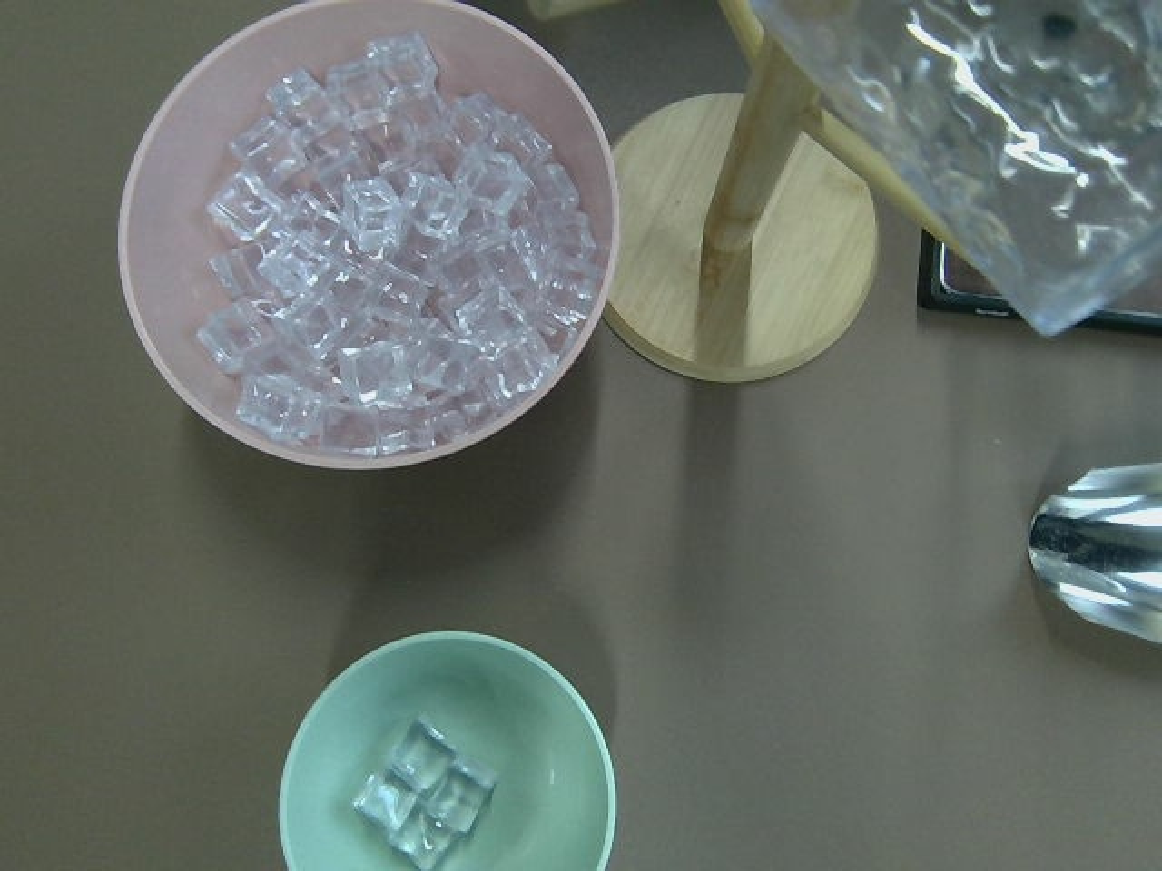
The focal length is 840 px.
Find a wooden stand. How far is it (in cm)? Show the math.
Location: (745, 271)
Endpoints: (652, 117), (811, 356)
Size in the image = sqrt((811 - 652)^2 + (356 - 117)^2) = 287 px
Real size: about 14.7 cm
Distance = focal length * real size / size in the image = 840 * 14.7 / 287 = 43.0 cm
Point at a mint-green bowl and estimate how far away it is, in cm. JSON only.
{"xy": [494, 697], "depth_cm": 39.3}
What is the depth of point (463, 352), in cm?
35.8
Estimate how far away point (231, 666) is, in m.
0.402
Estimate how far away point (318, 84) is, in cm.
37.6
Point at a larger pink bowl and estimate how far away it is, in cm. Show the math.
Location: (167, 244)
Endpoints: (120, 234), (616, 234)
Size in the image = 616 - 120 = 496 px
Real size: about 19.6 cm
Distance = focal length * real size / size in the image = 840 * 19.6 / 496 = 33.2 cm
